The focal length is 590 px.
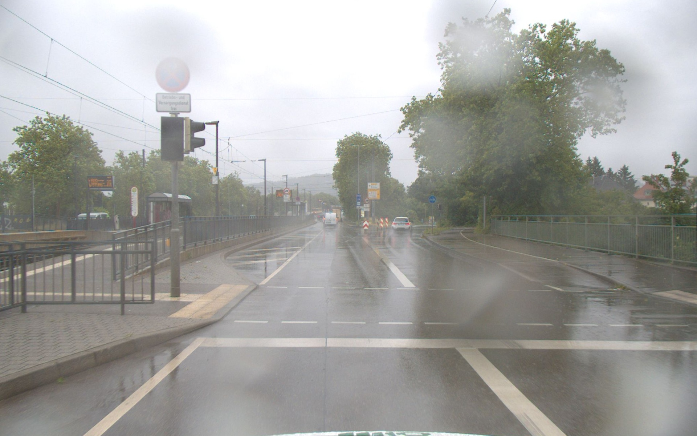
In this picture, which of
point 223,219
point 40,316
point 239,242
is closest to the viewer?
point 40,316

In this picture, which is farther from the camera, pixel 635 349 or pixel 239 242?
pixel 239 242

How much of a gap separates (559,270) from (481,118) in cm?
2246

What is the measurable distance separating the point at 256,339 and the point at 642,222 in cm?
1538

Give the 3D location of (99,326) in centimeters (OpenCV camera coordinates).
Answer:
(-317, 133, 730)

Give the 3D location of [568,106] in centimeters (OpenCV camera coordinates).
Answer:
(1504, -723, 4111)

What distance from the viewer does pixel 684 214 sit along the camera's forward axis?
51.3ft

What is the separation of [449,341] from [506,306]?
301 cm

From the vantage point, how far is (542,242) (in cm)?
2847

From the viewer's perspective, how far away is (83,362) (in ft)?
18.7

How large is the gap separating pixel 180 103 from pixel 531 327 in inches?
269

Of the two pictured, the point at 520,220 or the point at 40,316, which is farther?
the point at 520,220

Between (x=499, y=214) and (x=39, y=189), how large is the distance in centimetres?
4660

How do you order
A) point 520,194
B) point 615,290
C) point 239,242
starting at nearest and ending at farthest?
point 615,290
point 239,242
point 520,194

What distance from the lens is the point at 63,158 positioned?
6453 cm

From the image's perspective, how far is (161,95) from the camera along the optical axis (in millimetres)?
10164

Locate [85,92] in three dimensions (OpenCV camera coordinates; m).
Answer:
(-4.47, -1.92, 9.75)

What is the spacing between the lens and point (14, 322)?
25.2 ft

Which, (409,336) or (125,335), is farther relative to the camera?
(409,336)

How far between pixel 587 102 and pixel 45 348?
3646 cm

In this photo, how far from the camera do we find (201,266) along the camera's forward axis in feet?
51.8

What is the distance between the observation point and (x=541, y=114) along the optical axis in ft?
125

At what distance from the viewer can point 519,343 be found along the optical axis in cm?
719
